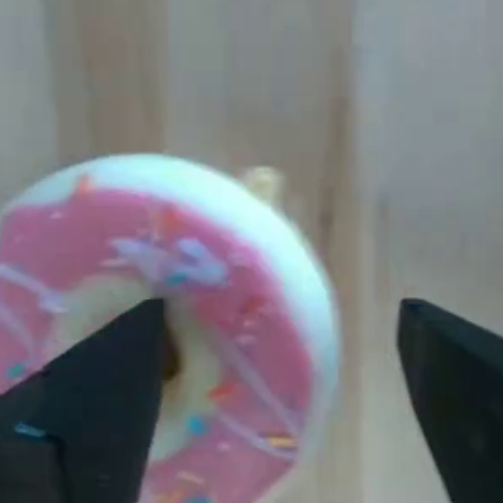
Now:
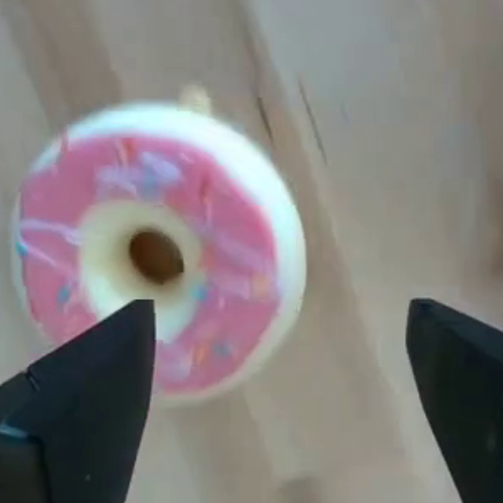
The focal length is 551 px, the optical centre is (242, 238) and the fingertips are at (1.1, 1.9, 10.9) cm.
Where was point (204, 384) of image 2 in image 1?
out of view
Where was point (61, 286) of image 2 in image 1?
[16, 359]
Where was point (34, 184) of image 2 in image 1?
[22, 220]
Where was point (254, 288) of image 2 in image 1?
[268, 439]
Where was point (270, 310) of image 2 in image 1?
[280, 469]
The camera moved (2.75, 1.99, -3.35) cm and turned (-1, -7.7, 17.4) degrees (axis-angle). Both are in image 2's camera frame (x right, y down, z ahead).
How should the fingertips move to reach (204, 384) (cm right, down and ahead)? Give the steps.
Match in image 1: out of view, so can't triangulate
Depth ≈ 15.1 cm
Right of the camera = (x − centre x) × depth / focal length = (204 − 242) × 15.1 / 551 = -1.0 cm
Down from the camera = (y − centre y) × depth / focal length = (384 − 238) × 15.1 / 551 = 4.0 cm
From the fingertips = (right, down, depth) − fingertips = (-1.0, 4.0, 15.1) − (1.1, 1.9, 10.9) = (-2.1, 2.1, 4.2) cm
Between the fingers? no
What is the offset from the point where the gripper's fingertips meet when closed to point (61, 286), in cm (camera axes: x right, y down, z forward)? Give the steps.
Match in image 1: (16, 359)
Lens distortion: small
With the camera's turn undone = (16, 359) rotated by (1, 7.7, -17.4) degrees = (140, 393)
Disparity in y = 393 − 286 = 107 px
Pixels from centre = 393 − 238 = 155 px
Depth = (focal length × move down − pixels from centre × move ahead) / disparity = (551 × 1.99 − 155 × (-3.35)) / 107 = (1096.49 − (-519.25)) / 107 = 1615.74 / 107 = 15.1 cm
Right of the camera = (x − centre x) × depth / focal length = (61 − 242) × 15.1 / 551 = -5.0 cm
Down from the camera = (y − centre y) × depth / focal length = (286 − 238) × 15.1 / 551 = 1.3 cm
From the fingertips = (right, down, depth) − fingertips = (-5.0, 1.3, 15.1) − (1.1, 1.9, 10.9) = (-6.1, -0.6, 4.2) cm
Between the fingers? no
